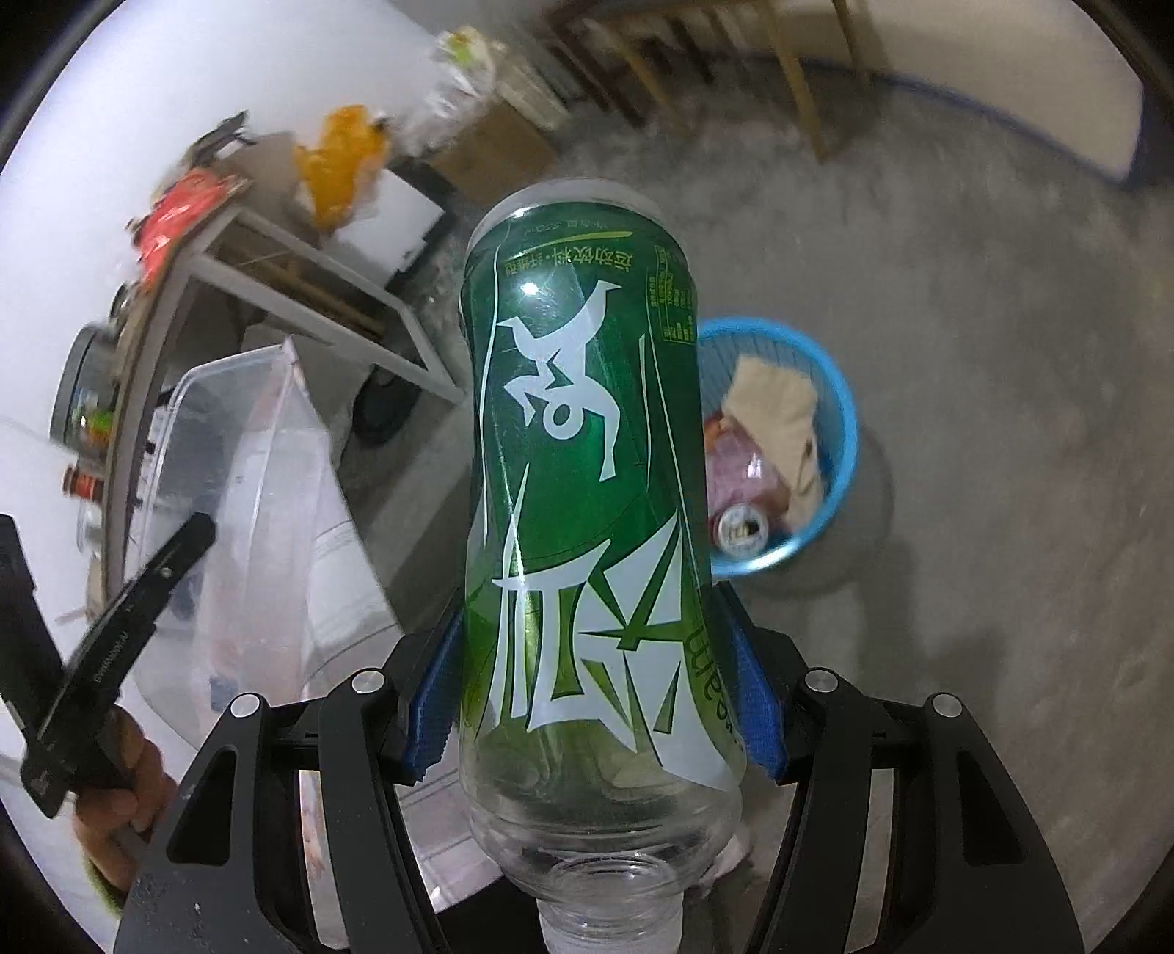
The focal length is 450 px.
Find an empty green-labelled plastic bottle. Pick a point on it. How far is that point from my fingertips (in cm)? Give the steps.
Where the fingertips would meet: pixel (604, 606), depth ≈ 12.9 cm
Empty green-labelled plastic bottle: pixel (587, 470), depth ≈ 9.1 cm
Forward = object depth − fingertip depth = 9.1 − 12.9 = -3.8 cm
Right of the fingertips ≈ -0.4 cm
Down from the fingertips ≈ -3.9 cm
Total distance = √(forward² + right² + down²) = √((-3.8)² + (-0.4)² + (-3.9)²) = 5.5 cm
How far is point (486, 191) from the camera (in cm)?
109.2
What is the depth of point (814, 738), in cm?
6.1
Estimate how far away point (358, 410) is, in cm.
120.5
